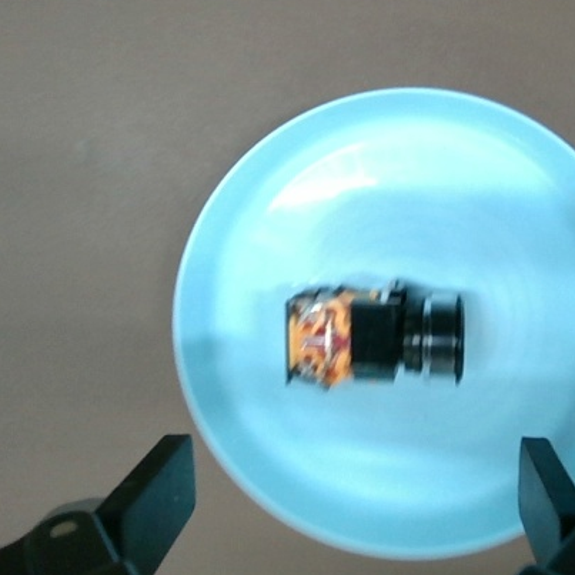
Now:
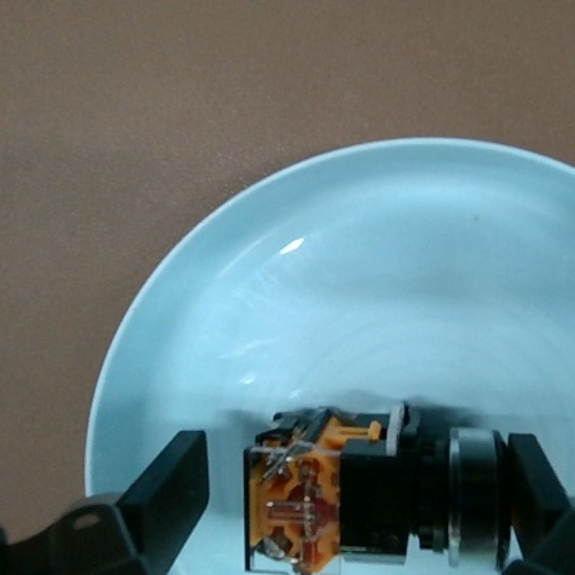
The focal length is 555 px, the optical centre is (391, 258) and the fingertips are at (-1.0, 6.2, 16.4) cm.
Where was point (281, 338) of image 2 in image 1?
[310, 232]
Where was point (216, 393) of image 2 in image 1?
[264, 266]
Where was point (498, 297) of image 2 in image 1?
[464, 205]
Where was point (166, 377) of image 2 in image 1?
[230, 256]
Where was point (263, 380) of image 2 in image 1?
[297, 260]
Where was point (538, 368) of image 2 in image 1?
[491, 256]
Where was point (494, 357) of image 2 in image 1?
[459, 248]
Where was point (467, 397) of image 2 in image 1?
[440, 276]
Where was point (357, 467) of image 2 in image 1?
[360, 312]
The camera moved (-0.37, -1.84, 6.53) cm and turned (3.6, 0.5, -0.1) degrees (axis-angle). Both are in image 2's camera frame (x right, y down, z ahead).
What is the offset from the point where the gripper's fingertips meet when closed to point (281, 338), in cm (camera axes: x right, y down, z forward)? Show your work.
In image 1: (310, 232)
Lens distortion: small
Corrected for the turn = (310, 232) rotated by (-3.6, -0.5, 0.1) degrees = (305, 267)
Shift in y = 267 − 338 = -71 px
Pixels from centre = 267 − 258 = 9 px
Depth = (focal length × move down − pixels from centre × move ahead) ÷ shift = (555 × (-1.84) − 9 × 6.53) ÷ (-71) = (-1021.2 − 58.77) ÷ (-71) = -1079.97 ÷ (-71) = 15.2 cm
Right of the camera = (x − centre x) × depth ÷ focal length = (281 − 391) × 15.2 ÷ 555 = -3.0 cm
Down from the camera = (y − centre y) × depth ÷ focal length = (338 − 258) × 15.2 ÷ 555 = 2.2 cm
Offset = (right, down, depth) − fingertips = (-3.0, 2.2, 15.2) − (-1.0, 6.2, 16.4) = (-2.0, -4.0, -1.2) cm
Would closing now pinch that exact spot? no
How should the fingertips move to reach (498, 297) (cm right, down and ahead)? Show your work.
In image 1: (464, 205)
Lens distortion: small
Corrected for the turn = (464, 205) rotated by (-3.6, -0.5, 0.1) degrees = (459, 240)
Shift in y = 240 − 297 = -57 px
Pixels from centre = 240 − 258 = -18 px
Depth = (focal length × move down − pixels from centre × move ahead) ÷ shift = (555 × (-1.84) − (-18) × 6.53) ÷ (-57) = (-1021.2 − (-117.54)) ÷ (-57) = -903.66 ÷ (-57) = 15.9 cm
Right of the camera = (x − centre x) × depth ÷ focal length = (498 − 391) × 15.9 ÷ 555 = 3.1 cm
Down from the camera = (y − centre y) × depth ÷ focal length = (297 − 258) × 15.9 ÷ 555 = 1.1 cm
Offset = (right, down, depth) − fingertips = (3.1, 1.1, 15.9) − (-1.0, 6.2, 16.4) = (4.1, -5.1, -0.5) cm
Would closing now pinch that exact spot? no
